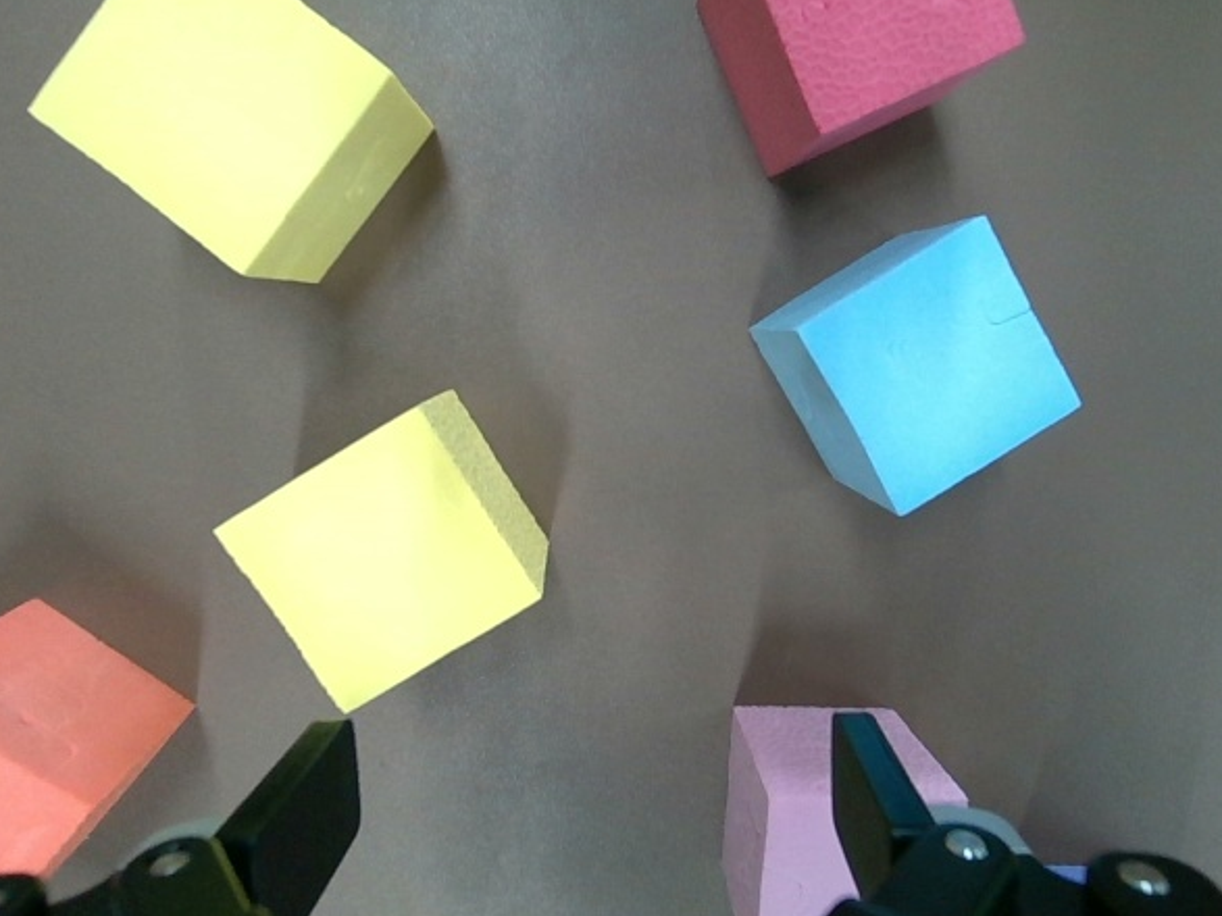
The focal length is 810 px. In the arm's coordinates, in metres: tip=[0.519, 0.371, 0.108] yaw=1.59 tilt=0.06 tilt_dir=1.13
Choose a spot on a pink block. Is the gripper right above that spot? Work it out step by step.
Pink block: pixel (839, 32)
Spot straight below the gripper: (594, 565)
Error right in the image: about 0.065 m
Error up in the image: about 0.155 m
Image right, in the arm's axes = (cos(yaw), sin(yaw)) = (cos(1.59), sin(1.59)) = (-0.019, 1.000)
Image up, in the arm's axes = (-sin(yaw), cos(yaw)) = (-1.000, -0.019)
Move = error right * image right + error up * image up = 0.065 * (-0.019, 1.000) + 0.155 * (-1.000, -0.019) = (-0.156, 0.062) m
Target = tip + move = (0.519, 0.371) + (-0.156, 0.062) = (0.363, 0.433) m
Length of the move = sqrt((-0.156)^2 + 0.062^2) = 0.168 m
Lined up (within 0.02 m)? 0.168 >= 0.02, so no
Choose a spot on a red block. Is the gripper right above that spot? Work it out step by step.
Red block: pixel (75, 719)
Spot straight below the gripper: (594, 565)
Error right in the image: about -0.151 m
Error up in the image: about -0.030 m
Image right, in the arm's axes = (cos(yaw), sin(yaw)) = (cos(1.59), sin(1.59)) = (-0.019, 1.000)
Image up, in the arm's axes = (-sin(yaw), cos(yaw)) = (-1.000, -0.019)
Move = error right * image right + error up * image up = -0.151 * (-0.019, 1.000) + (-0.030) * (-1.000, -0.019) = (0.033, -0.150) m
Target = tip + move = (0.519, 0.371) + (0.033, -0.150) = (0.552, 0.221) m
Length of the move = sqrt(0.033^2 + (-0.150)^2) = 0.154 m
Lined up (within 0.02 m)? 0.154 >= 0.02, so no
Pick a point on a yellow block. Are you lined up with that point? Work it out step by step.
Yellow block: pixel (248, 119)
Spot straight below the gripper: (594, 565)
Error right in the image: about -0.080 m
Error up in the image: about 0.132 m
Image right, in the arm's axes = (cos(yaw), sin(yaw)) = (cos(1.59), sin(1.59)) = (-0.019, 1.000)
Image up, in the arm's axes = (-sin(yaw), cos(yaw)) = (-1.000, -0.019)
Move = error right * image right + error up * image up = -0.080 * (-0.019, 1.000) + 0.132 * (-1.000, -0.019) = (-0.130, -0.083) m
Target = tip + move = (0.519, 0.371) + (-0.130, -0.083) = (0.389, 0.288) m
Length of the move = sqrt((-0.130)^2 + (-0.083)^2) = 0.154 m
Lined up (within 0.02 m)? 0.154 >= 0.02, so no
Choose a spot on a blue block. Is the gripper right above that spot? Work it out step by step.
Blue block: pixel (919, 369)
Spot straight below the gripper: (594, 565)
Error right in the image: about 0.088 m
Error up in the image: about 0.068 m
Image right, in the arm's axes = (cos(yaw), sin(yaw)) = (cos(1.59), sin(1.59)) = (-0.019, 1.000)
Image up, in the arm's axes = (-sin(yaw), cos(yaw)) = (-1.000, -0.019)
Move = error right * image right + error up * image up = 0.088 * (-0.019, 1.000) + 0.068 * (-1.000, -0.019) = (-0.070, 0.087) m
Target = tip + move = (0.519, 0.371) + (-0.070, 0.087) = (0.449, 0.458) m
Length of the move = sqrt((-0.070)^2 + 0.087^2) = 0.112 m
Lined up (within 0.02 m)? 0.112 >= 0.02, so no
